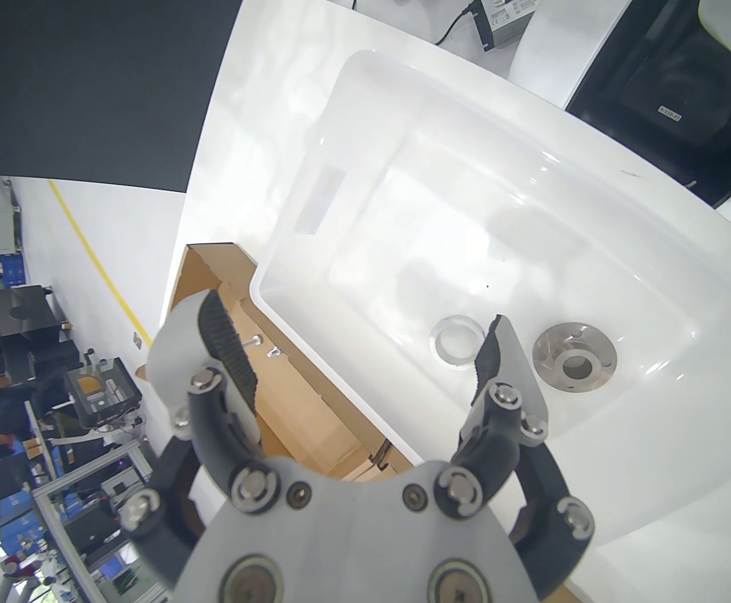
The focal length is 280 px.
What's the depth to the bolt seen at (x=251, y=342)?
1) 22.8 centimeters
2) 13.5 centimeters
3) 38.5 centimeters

3

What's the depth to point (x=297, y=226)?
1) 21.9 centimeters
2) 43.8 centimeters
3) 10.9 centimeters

1

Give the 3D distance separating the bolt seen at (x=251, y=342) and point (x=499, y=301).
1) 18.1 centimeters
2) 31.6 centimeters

2

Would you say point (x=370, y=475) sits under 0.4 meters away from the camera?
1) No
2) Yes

2

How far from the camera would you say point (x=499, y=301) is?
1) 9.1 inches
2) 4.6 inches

1

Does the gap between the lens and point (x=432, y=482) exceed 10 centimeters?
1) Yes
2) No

2

